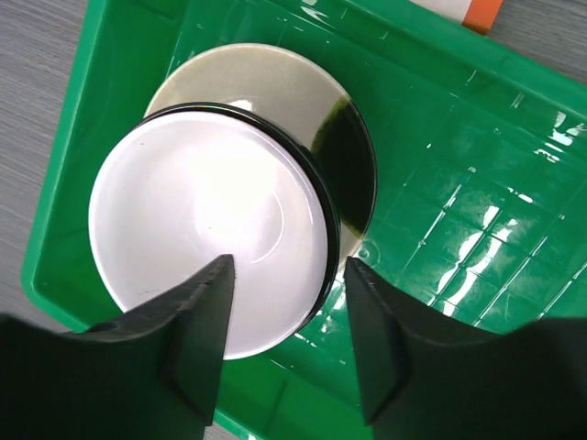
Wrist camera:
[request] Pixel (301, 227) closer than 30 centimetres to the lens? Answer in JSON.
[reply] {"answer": true}
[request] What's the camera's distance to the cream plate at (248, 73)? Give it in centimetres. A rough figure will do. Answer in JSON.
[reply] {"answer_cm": 20}
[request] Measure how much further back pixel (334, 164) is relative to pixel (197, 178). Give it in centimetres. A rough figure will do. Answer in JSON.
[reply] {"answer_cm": 4}
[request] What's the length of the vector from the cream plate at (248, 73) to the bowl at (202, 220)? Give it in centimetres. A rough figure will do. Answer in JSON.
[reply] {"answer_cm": 9}
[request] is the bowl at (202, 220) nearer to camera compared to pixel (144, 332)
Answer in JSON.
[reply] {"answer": false}
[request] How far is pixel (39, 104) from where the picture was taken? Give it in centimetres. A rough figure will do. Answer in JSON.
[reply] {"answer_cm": 26}
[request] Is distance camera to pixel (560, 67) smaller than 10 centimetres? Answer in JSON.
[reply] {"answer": false}
